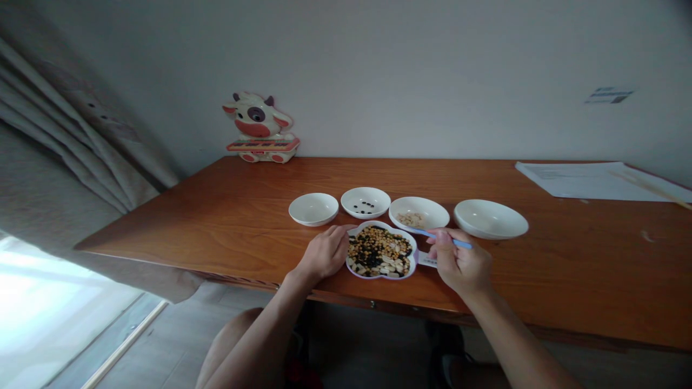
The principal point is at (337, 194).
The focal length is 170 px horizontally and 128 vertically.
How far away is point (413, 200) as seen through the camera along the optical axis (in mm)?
388

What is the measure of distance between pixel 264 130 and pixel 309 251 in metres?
0.593

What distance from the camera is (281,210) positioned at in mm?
476

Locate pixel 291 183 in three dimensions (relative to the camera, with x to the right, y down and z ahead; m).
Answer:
(-0.164, -0.050, 0.599)

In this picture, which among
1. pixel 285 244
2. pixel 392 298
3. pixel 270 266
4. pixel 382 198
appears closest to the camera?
pixel 392 298

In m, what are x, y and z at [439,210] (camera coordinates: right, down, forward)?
(0.220, 0.047, 0.359)

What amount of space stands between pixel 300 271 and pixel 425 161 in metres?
0.619

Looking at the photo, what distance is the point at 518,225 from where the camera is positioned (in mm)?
320

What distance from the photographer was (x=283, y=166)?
721mm

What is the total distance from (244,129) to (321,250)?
66.0 cm

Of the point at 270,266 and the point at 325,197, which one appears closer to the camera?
the point at 270,266

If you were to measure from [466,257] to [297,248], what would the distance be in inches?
11.89

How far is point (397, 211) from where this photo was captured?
16.43 inches

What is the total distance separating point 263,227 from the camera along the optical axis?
42.6 centimetres

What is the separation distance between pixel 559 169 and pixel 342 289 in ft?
2.629

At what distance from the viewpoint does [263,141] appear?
68.8 centimetres

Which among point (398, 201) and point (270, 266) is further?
point (398, 201)

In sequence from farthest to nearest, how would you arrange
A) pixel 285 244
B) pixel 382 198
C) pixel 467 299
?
pixel 382 198 > pixel 285 244 > pixel 467 299

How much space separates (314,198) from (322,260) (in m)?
0.200

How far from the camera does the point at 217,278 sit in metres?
0.791

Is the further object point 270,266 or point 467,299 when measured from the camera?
point 270,266

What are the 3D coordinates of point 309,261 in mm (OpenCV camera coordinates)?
(-48, 155, 292)

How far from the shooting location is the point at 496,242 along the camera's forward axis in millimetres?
348
